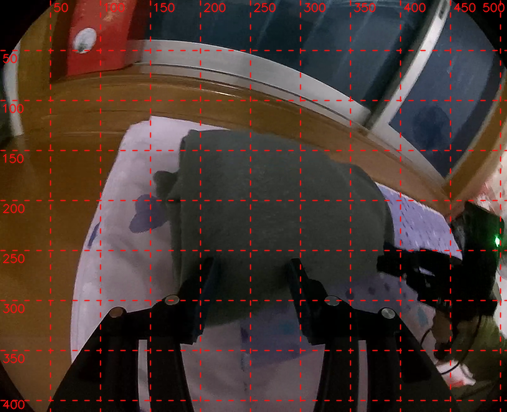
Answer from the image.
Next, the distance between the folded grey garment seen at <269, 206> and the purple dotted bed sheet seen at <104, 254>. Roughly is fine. 13 centimetres
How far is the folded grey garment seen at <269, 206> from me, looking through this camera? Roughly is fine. 13 centimetres
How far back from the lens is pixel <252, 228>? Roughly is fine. 12 centimetres
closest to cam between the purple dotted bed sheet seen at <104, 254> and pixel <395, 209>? The purple dotted bed sheet seen at <104, 254>
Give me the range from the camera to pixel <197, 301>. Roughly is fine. 8 centimetres
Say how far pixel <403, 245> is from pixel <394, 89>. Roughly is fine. 37 centimetres
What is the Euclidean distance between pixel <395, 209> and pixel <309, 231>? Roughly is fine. 34 centimetres
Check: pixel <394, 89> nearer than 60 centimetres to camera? Yes
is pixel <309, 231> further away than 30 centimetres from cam No
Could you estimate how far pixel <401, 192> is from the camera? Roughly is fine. 43 centimetres
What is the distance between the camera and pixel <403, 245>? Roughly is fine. 27 centimetres
